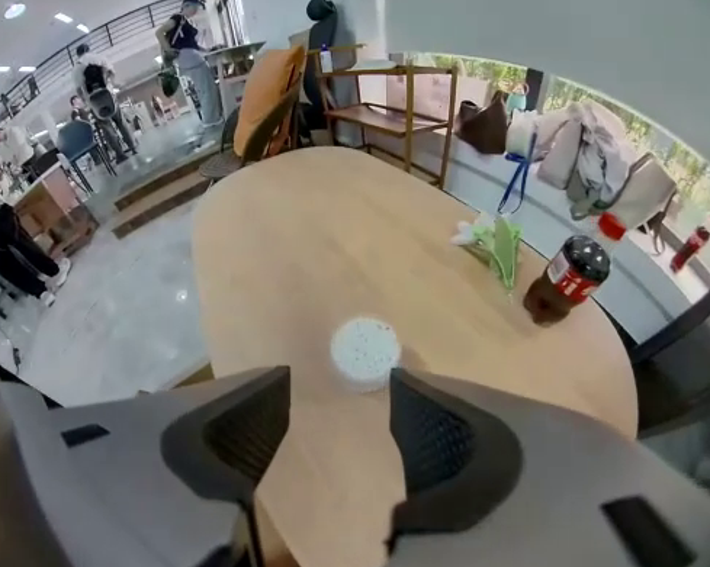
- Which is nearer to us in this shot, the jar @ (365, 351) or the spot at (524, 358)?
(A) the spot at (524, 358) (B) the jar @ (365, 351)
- (B) the jar @ (365, 351)
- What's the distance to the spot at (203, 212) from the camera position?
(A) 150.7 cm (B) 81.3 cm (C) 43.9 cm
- (C) 43.9 cm
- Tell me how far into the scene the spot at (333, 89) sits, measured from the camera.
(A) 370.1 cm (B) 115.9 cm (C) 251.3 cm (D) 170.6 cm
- (B) 115.9 cm
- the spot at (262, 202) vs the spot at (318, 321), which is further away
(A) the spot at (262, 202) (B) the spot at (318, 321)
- (A) the spot at (262, 202)
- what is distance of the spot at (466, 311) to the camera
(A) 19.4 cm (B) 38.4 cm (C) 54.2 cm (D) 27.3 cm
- (D) 27.3 cm
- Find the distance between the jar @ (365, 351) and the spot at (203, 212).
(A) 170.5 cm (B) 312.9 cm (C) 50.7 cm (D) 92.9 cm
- (C) 50.7 cm
